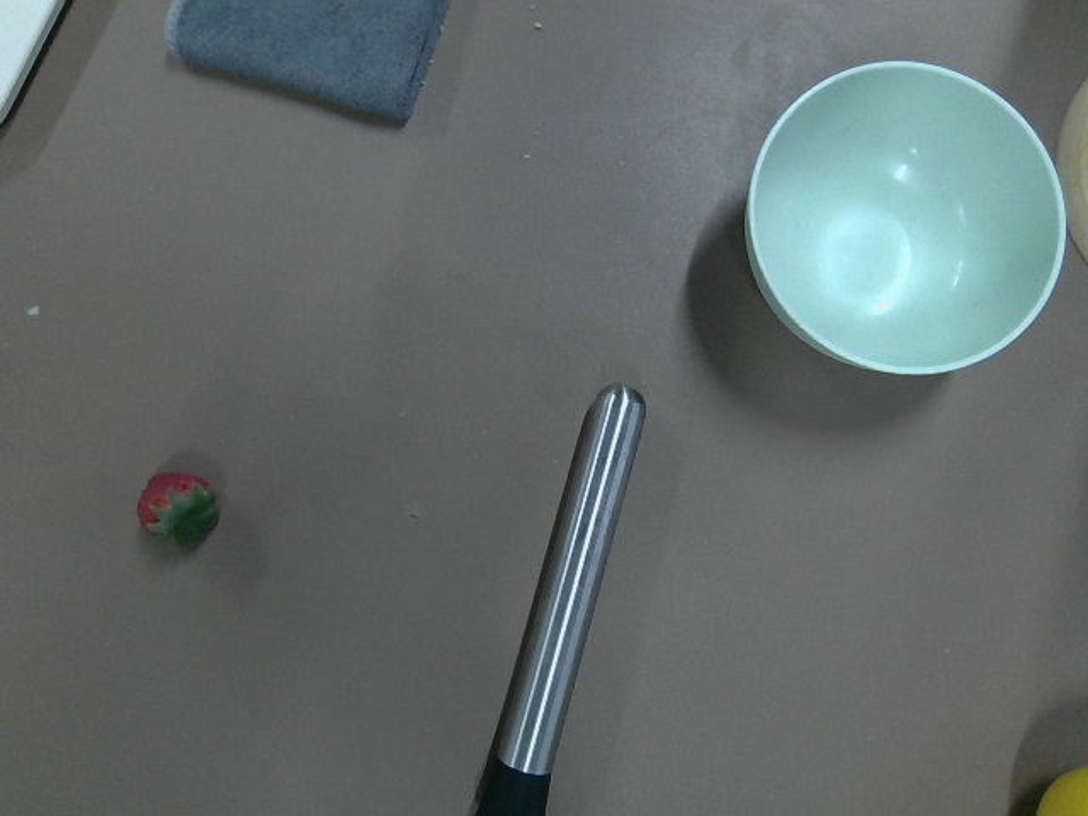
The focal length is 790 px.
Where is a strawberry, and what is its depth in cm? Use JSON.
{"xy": [179, 510], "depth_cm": 33.7}
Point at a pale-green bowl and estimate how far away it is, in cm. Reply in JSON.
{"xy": [905, 220], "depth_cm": 37.1}
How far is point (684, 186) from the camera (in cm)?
38.3
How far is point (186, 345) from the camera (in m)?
0.371
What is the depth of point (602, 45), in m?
0.390
